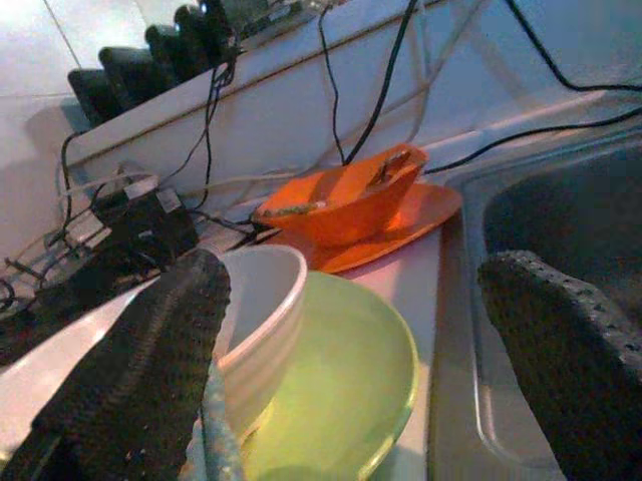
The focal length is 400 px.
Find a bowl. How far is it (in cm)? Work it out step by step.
Location: (337, 205)
Endpoints: (275, 227), (415, 181)
Apparent span = sqrt((415 - 275)**2 + (227 - 181)**2) = 147 px
True span ~ 13.4 cm
Depth = focal length * true span / apparent span = 400 * 13.4 / 147 = 36.5 cm
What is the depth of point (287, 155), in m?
0.588
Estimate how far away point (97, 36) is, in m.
0.860
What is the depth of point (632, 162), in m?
0.396
